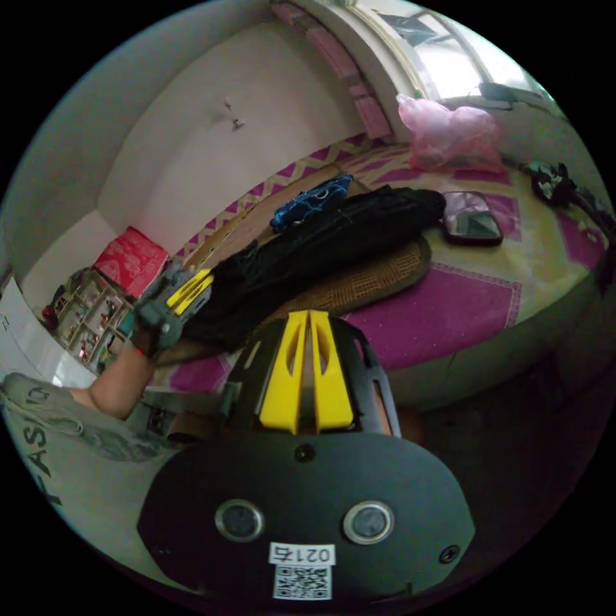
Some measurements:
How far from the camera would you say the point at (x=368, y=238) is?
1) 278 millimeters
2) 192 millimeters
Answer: 1)
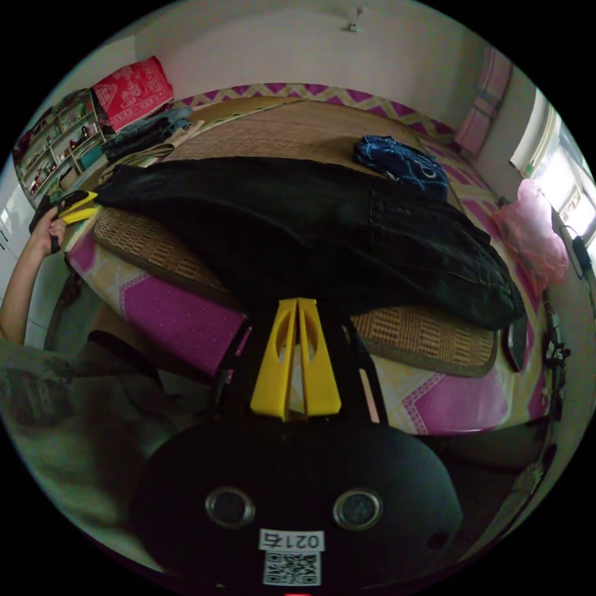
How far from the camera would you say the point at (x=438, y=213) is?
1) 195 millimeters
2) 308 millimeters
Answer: 2)
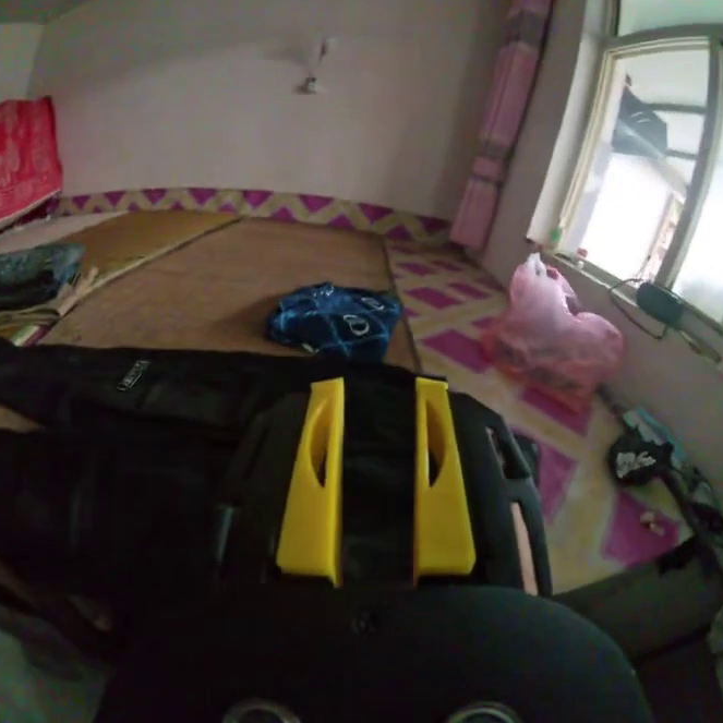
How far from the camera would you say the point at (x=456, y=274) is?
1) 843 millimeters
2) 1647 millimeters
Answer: 2)
